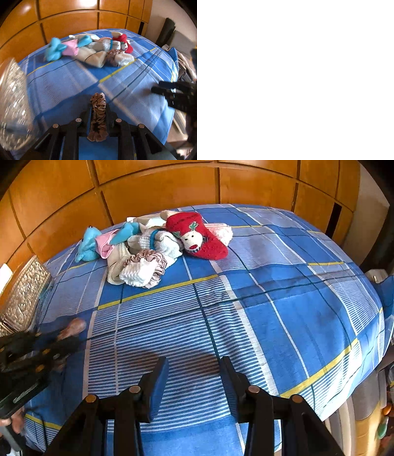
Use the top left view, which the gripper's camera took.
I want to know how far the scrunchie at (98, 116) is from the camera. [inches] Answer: 3.8
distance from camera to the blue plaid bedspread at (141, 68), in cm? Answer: 19.6
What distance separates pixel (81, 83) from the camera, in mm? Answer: 159
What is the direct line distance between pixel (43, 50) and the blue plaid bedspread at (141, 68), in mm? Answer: 405
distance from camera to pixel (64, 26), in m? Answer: 0.308
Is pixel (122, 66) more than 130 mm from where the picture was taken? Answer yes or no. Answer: Yes
